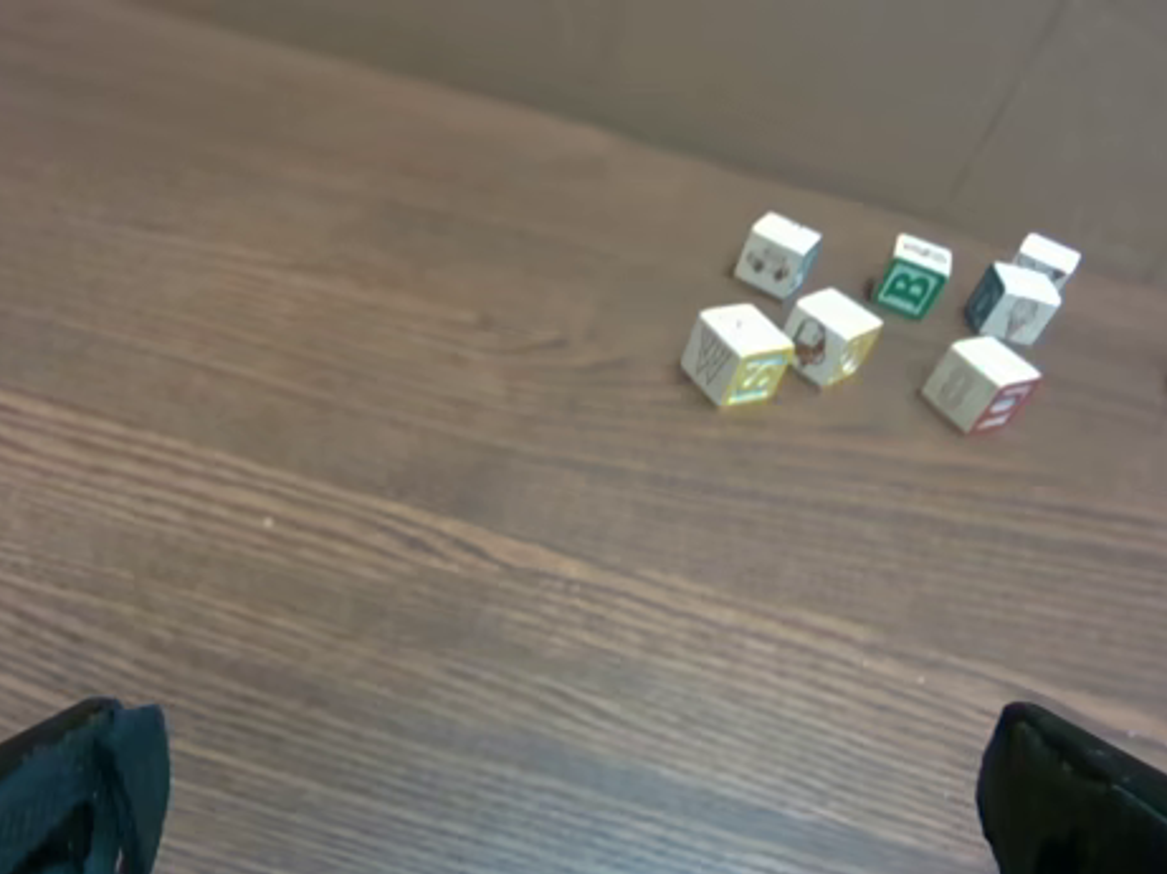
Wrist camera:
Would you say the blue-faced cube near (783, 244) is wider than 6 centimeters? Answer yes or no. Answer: No
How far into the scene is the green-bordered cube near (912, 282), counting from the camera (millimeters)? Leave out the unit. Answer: 430
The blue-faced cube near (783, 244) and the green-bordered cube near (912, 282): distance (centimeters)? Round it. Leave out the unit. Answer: 8
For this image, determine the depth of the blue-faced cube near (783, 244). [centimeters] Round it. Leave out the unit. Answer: 41
